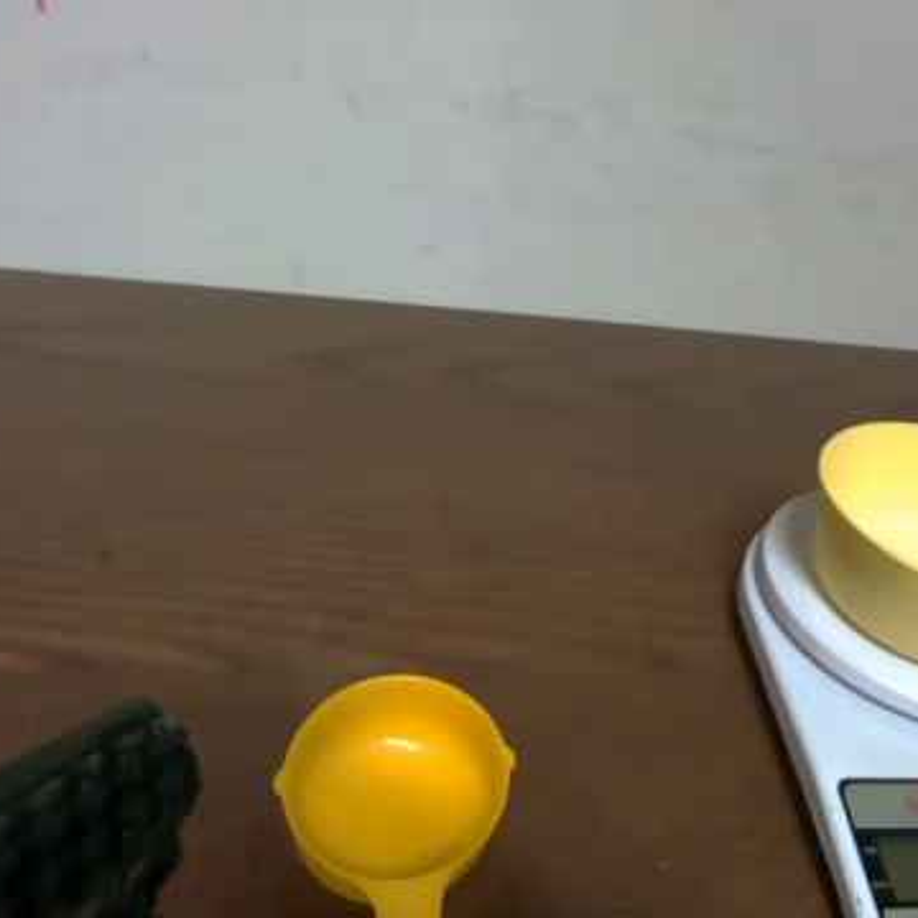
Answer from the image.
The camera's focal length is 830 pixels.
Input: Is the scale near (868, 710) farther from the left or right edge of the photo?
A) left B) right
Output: A) left
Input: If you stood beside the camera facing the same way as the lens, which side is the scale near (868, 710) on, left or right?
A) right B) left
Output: A) right
